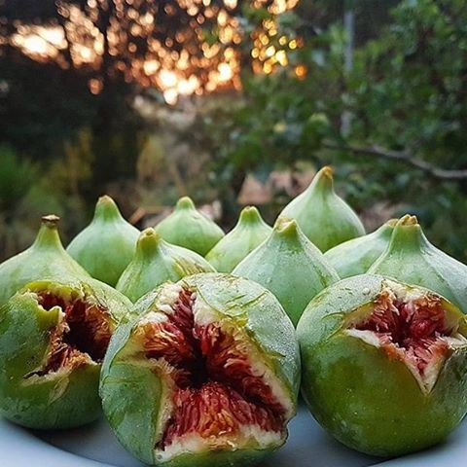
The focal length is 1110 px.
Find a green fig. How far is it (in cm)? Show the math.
Pixel: (288, 268)
Edges: (265, 241), (313, 296)
Size in pixels = √((313 − 265)² + (296 − 241)²) = 73 px
Real size ≈ 2.9 cm
Depth = focal length × real size ÷ size in pixels = 1110 × 2.9 ÷ 73 = 44.1 cm
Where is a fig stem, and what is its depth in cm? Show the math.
Pixel: (49, 233)
Edges: (46, 247), (52, 214)
Size in pixels = √((52 − 46)² + (247 − 214)²) = 34 px
Real size ≈ 1.4 cm
Depth = focal length × real size ÷ size in pixels = 1110 × 1.4 ÷ 34 = 45.7 cm
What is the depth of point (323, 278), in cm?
44.7
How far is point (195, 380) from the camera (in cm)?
39.1
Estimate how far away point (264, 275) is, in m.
0.444
